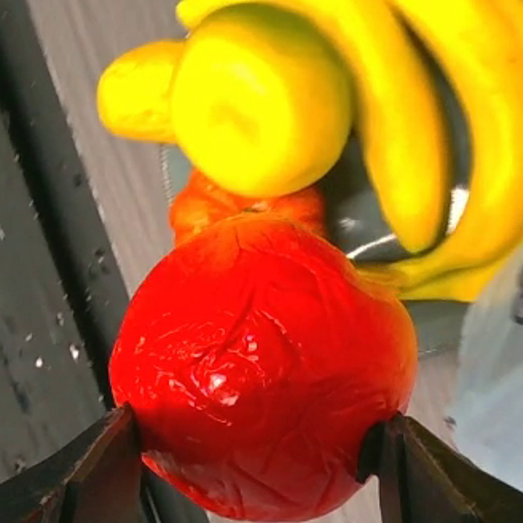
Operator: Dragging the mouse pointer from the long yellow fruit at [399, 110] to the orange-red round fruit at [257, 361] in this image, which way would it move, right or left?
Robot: Left
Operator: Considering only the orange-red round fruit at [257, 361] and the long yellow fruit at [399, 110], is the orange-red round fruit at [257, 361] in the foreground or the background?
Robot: The foreground
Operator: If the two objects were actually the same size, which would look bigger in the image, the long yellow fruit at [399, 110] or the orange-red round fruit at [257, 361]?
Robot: The orange-red round fruit
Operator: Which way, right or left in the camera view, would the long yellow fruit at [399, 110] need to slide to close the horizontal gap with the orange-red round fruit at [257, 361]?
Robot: Left
